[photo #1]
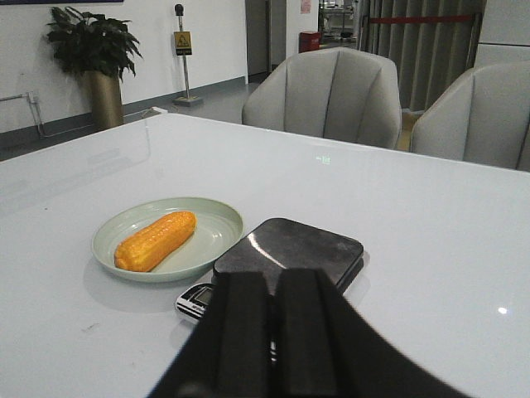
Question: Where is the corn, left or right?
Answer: left

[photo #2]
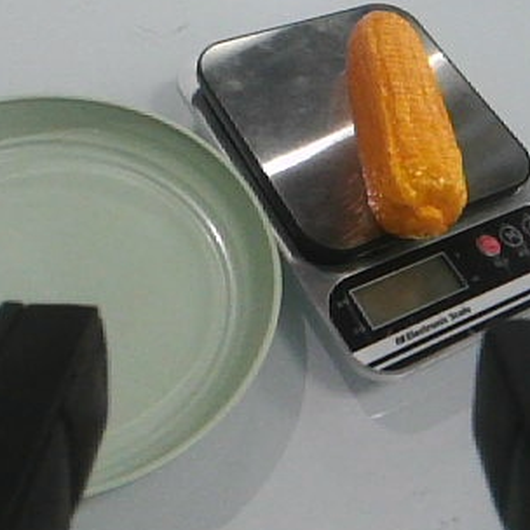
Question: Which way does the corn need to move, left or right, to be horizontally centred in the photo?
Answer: left

